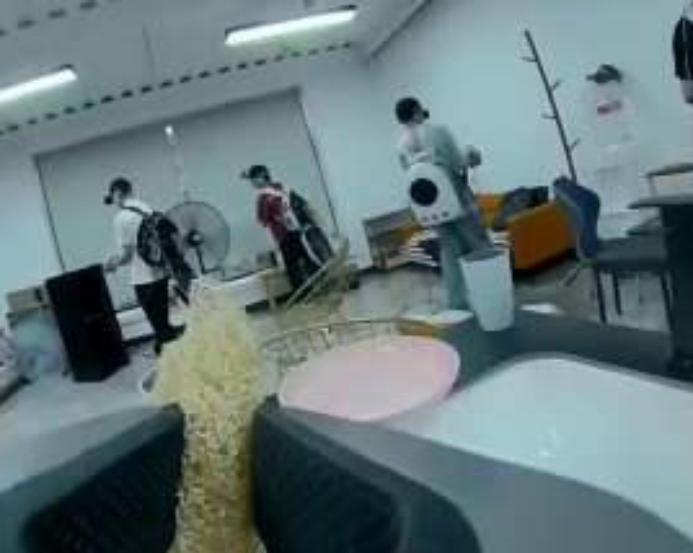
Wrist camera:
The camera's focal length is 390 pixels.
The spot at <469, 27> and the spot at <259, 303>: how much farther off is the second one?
~1.22 m.
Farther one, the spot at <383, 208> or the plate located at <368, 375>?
The spot at <383, 208>.
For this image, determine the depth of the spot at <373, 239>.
~4.76 m.
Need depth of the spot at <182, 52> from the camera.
~3.18 m.
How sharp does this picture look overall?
The picture is rather soft and blurry, with little fine detail.
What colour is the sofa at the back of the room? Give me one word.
Orange
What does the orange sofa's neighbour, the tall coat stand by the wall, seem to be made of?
The coat stand looks like it is made of wood.
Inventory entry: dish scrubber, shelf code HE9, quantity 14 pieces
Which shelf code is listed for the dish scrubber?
Shelf code HE9
